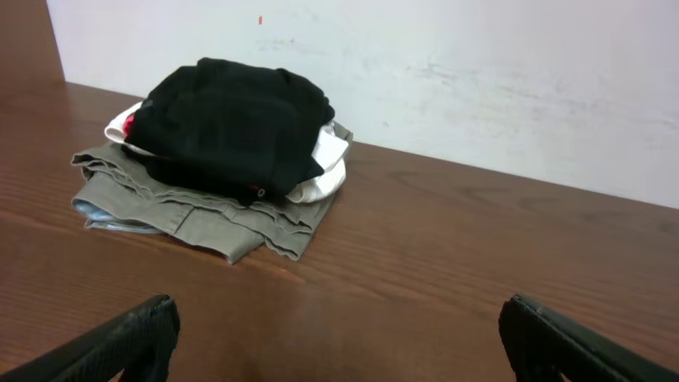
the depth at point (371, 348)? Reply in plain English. Maybe 27.4 cm.
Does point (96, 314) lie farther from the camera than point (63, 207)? no
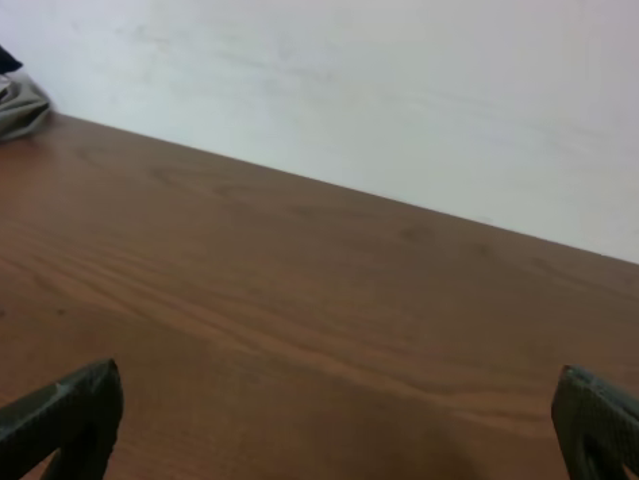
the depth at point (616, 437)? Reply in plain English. Maybe 7.3 cm.
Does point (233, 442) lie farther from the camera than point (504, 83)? no
